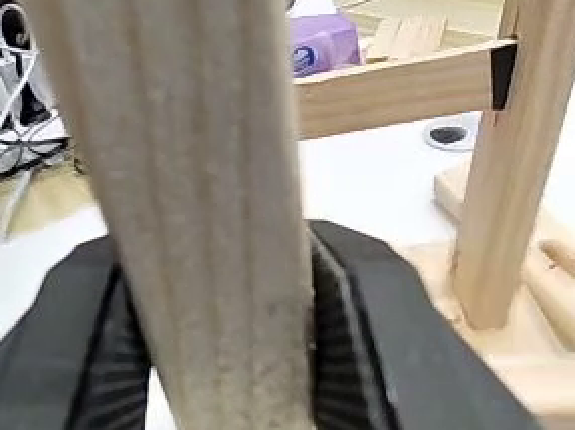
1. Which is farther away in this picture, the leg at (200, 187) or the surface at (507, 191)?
surface at (507, 191)
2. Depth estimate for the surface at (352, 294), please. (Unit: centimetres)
7.3
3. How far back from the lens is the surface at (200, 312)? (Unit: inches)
2.8
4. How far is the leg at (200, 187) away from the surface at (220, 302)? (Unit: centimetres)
1.5
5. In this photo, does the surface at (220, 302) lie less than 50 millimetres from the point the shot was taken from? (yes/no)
no
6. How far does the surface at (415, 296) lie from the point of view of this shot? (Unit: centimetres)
7.3
